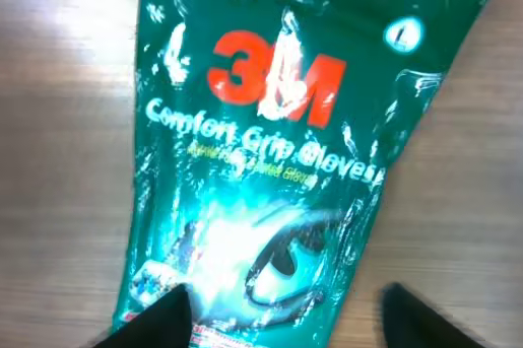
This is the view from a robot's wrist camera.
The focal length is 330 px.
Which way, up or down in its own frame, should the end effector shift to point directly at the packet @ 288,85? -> up
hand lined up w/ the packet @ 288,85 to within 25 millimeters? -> no
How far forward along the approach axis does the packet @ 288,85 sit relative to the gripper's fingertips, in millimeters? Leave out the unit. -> 83
